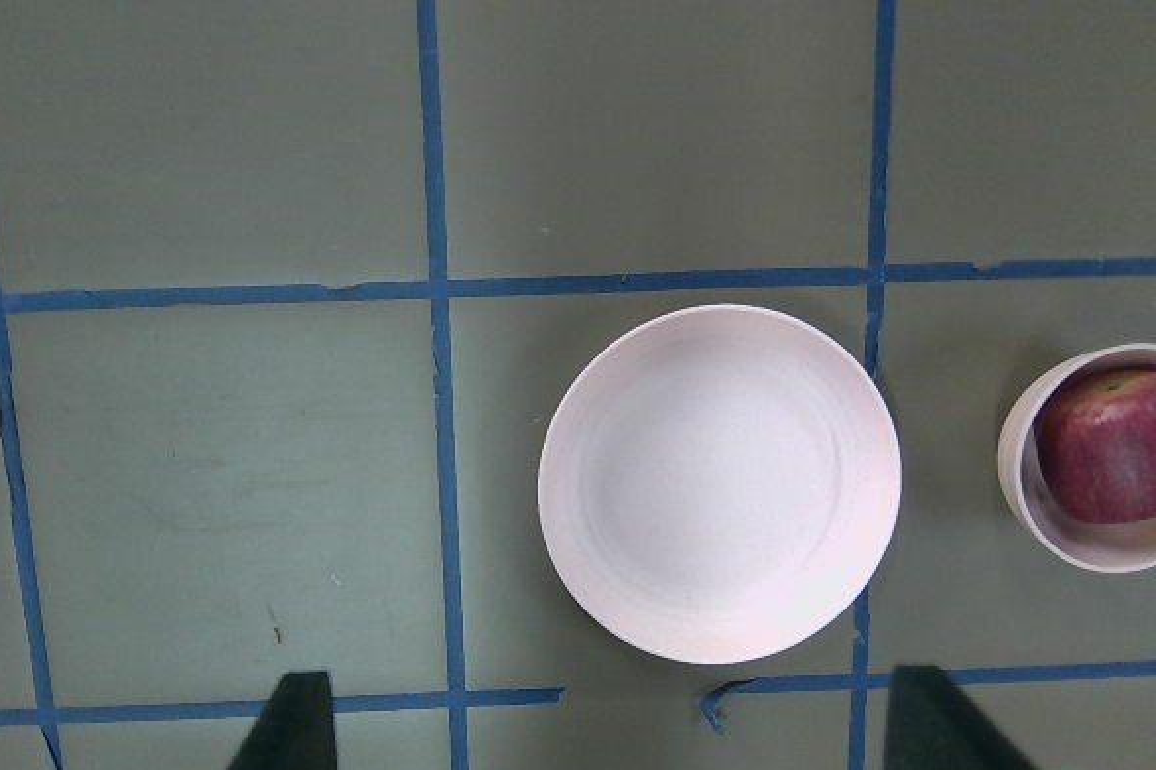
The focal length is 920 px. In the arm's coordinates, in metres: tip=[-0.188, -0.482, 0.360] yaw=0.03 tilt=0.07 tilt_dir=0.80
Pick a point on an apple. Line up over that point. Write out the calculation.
Apple: pixel (1097, 424)
Where the gripper would land: (545, 444)
Gap right in the picture ≈ 0.279 m
Gap up in the picture ≈ 0.008 m
Picture right, in the arm's axes = (cos(yaw), sin(yaw)) = (cos(0.03), sin(0.03)) = (1.000, 0.030)
Picture up, in the arm's axes = (-sin(yaw), cos(yaw)) = (-0.030, 1.000)
Move = gap right × picture right + gap up × picture up = 0.279 × (1.000, 0.030) + 0.008 × (-0.030, 1.000) = (0.279, 0.016) m
Goal = tip + move = (-0.188, -0.482) + (0.279, 0.016) = (0.091, -0.466) m
Length of the move = √(0.279² + 0.016²) = 0.279 m
Lined up already (within 0.02 m)? 0.279 ≥ 0.02, so no
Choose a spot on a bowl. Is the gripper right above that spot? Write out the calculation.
Bowl: pixel (719, 463)
Where the gripper would land: (545, 444)
Gap right in the picture ≈ 0.099 m
Gap up in the picture ≈ -0.016 m
Picture right, in the arm's axes = (cos(yaw), sin(yaw)) = (cos(0.03), sin(0.03)) = (1.000, 0.030)
Picture up, in the arm's axes = (-sin(yaw), cos(yaw)) = (-0.030, 1.000)
Move = gap right × picture right + gap up × picture up = 0.099 × (1.000, 0.030) + (-0.016) × (-0.030, 1.000) = (0.099, -0.013) m
Goal = tip + move = (-0.188, -0.482) + (0.099, -0.013) = (-0.089, -0.495) m
Length of the move = √(0.099² + (-0.013)²) = 0.100 m
Lined up (within 0.02 m)? 0.100 ≥ 0.02, so no
